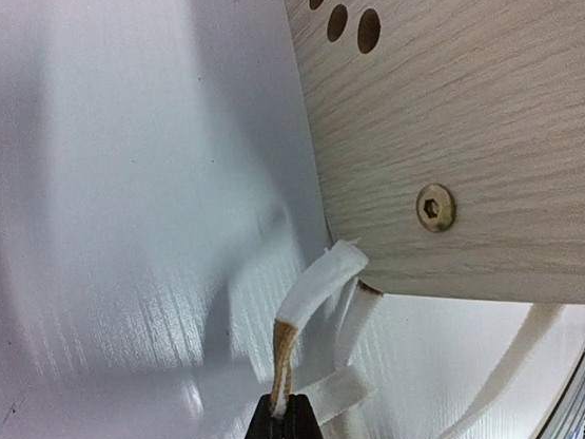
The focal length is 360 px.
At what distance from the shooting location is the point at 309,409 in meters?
0.081

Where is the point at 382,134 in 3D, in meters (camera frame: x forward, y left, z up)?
(0.097, -0.025, 0.024)

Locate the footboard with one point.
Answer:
[467,137]

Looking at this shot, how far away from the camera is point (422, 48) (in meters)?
0.079

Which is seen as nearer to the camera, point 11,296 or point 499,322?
point 11,296

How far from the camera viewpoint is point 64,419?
0.076 metres

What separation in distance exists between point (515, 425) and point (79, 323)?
0.300 meters

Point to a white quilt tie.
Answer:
(320,285)

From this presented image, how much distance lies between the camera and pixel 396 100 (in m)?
0.090

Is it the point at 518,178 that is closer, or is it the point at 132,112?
the point at 518,178

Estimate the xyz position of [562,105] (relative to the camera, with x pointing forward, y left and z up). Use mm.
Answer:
(51, -49, 21)

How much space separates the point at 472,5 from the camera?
0.063 metres

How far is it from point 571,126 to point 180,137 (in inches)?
4.00

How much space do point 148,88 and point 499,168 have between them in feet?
0.326

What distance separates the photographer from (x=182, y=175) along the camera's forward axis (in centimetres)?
10.4

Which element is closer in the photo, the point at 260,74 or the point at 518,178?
the point at 518,178

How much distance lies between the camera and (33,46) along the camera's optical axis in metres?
0.081

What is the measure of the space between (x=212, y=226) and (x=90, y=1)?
88 millimetres

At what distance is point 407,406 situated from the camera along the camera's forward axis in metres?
0.144
